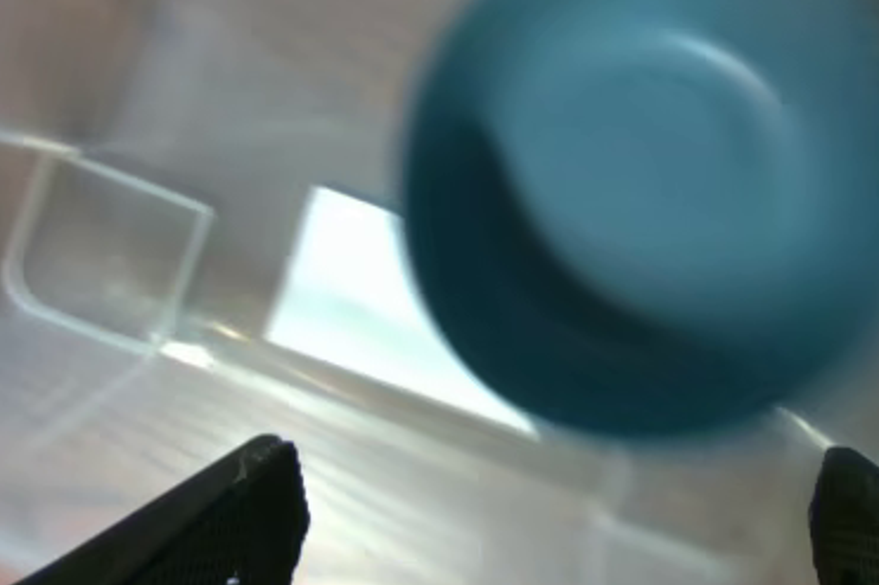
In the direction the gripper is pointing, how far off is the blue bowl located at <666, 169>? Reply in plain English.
In the pointing direction, the distance still to close between the jaws and the blue bowl located at <666, 169> is 21 cm.

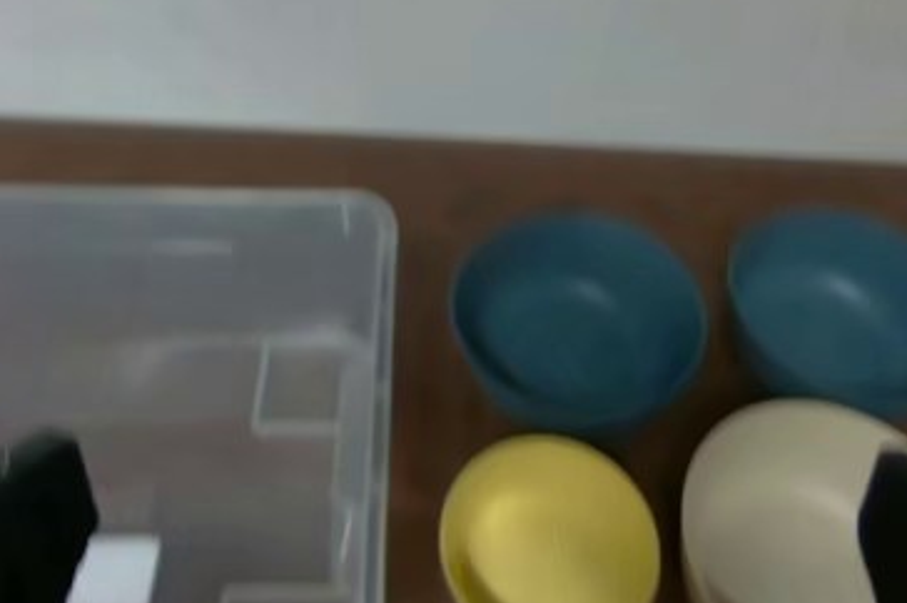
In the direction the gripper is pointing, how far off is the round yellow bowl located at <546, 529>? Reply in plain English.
In the pointing direction, the distance still to close between the jaws and the round yellow bowl located at <546, 529> is 29 cm.

